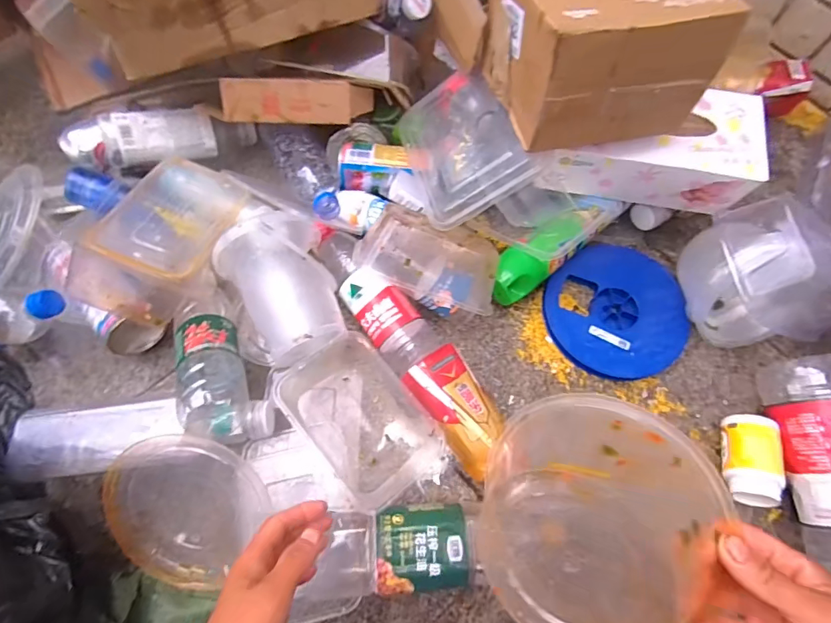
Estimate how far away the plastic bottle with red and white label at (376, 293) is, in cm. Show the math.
Edge pixels: (319, 225), (427, 355)
True size ≈ 20.2 cm
Size in pixels = sqrt((427 - 319)^2 + (355 - 225)^2) = 169 px
Focal length ≈ 450 px
Depth = focal length * true size / size in pixels = 450 * 20.2 / 169 = 53.8 cm
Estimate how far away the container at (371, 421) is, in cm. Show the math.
Edge pixels: (331, 341), (437, 482)
True size ≈ 19.3 cm
Size in pixels = sqrt((437 - 331)^2 + (482 - 341)^2) = 176 px
Depth = focal length * true size / size in pixels = 450 * 19.3 / 176 = 49.3 cm
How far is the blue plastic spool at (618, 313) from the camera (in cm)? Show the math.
Edge pixels: (542, 312), (685, 312)
True size ≈ 18.2 cm
Size in pixels = 685 - 542 = 143 px
Depth = focal length * true size / size in pixels = 450 * 18.2 / 143 = 57.3 cm
